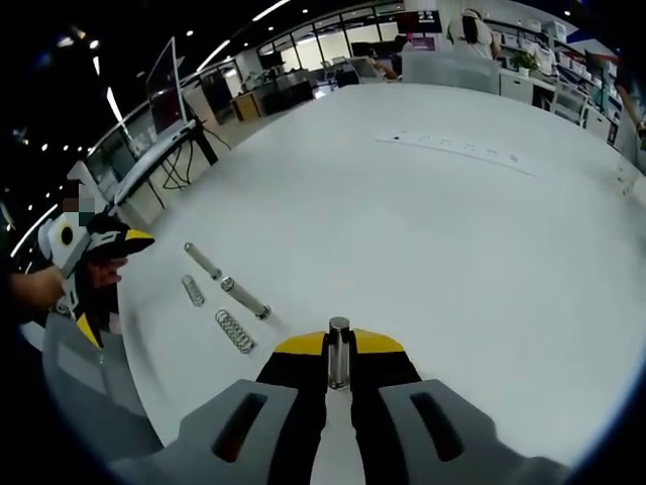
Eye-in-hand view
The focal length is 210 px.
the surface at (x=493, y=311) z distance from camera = 130 mm.
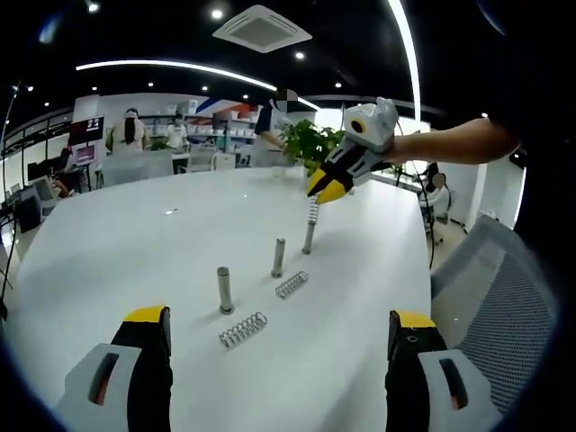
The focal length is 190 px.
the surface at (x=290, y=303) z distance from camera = 214 mm.
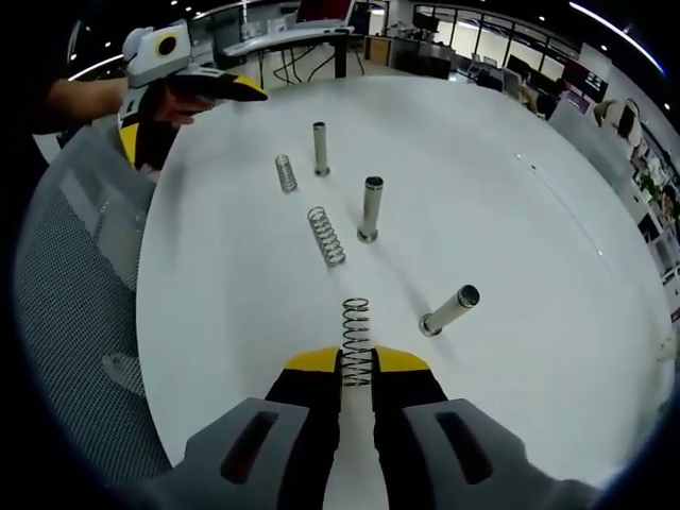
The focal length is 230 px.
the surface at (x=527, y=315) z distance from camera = 142 mm.
